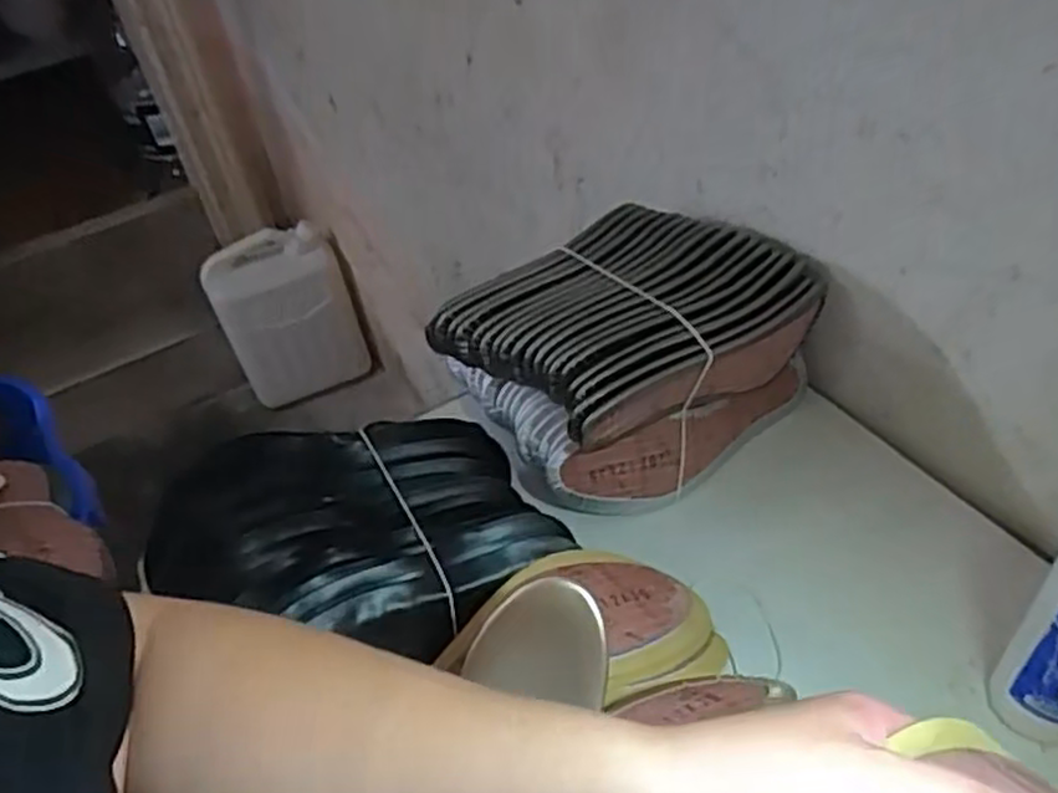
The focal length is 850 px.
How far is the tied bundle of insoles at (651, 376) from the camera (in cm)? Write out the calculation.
Opposite edges: (523, 477), (823, 267)
Physical span ≈ 27.0 cm
Span in the image = √((823 − 523)² + (477 − 267)²) = 366 px
Depth = focal length × physical span / span in the image = 850 × 27.0 / 366 = 62.7 cm
